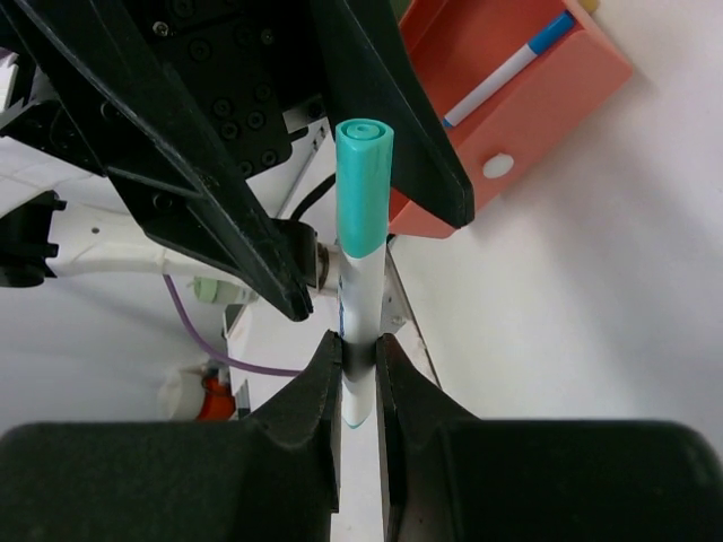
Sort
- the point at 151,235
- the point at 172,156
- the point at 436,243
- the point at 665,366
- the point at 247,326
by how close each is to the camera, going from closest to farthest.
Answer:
the point at 172,156, the point at 151,235, the point at 665,366, the point at 436,243, the point at 247,326

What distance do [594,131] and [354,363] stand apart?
0.321m

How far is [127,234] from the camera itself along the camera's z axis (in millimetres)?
427

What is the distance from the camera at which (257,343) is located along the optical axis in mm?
913

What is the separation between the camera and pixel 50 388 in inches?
47.38

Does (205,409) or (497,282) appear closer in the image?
(497,282)

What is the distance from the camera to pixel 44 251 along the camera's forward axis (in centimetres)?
39.1

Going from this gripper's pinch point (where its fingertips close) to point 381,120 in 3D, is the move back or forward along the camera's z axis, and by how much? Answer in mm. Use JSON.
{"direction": "back", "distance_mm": 21}

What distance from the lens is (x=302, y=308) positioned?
103 mm

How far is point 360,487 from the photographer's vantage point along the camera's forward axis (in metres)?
0.549

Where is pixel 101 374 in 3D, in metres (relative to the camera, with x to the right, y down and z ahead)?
(-0.757, 0.276, 1.240)

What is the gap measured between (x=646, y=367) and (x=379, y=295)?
263 mm

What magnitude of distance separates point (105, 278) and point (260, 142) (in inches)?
40.97

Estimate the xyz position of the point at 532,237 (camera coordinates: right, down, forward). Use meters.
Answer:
(0.144, -0.034, 0.392)

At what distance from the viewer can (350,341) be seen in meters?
0.132

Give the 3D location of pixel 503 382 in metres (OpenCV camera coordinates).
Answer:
(0.119, 0.095, 0.397)

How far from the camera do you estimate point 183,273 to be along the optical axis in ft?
1.537

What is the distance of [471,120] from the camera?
0.366m

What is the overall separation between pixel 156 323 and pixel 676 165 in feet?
3.933

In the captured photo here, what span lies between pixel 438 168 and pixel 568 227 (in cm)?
28.9

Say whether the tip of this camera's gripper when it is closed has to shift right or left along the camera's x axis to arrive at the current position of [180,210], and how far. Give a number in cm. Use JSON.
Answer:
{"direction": "left", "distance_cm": 5.8}

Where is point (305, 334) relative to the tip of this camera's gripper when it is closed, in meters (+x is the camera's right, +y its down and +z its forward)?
(-0.103, 0.074, 0.583)

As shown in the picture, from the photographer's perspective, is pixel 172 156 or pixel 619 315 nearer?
pixel 172 156

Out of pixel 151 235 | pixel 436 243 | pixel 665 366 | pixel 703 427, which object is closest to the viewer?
pixel 151 235

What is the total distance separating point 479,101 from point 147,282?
969mm

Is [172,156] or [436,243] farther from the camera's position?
[436,243]

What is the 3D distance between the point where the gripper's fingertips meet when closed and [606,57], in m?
0.220
